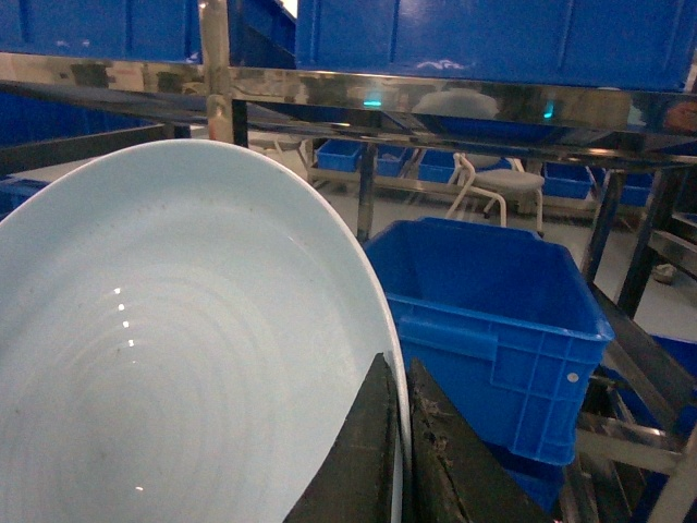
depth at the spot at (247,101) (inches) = 22.1
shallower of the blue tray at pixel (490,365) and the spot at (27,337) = spot at (27,337)
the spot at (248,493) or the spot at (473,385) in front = spot at (248,493)
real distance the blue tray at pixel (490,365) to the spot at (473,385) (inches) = 1.2
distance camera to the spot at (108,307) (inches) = 5.6
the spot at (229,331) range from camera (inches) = 5.0
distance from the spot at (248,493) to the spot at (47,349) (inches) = 3.3
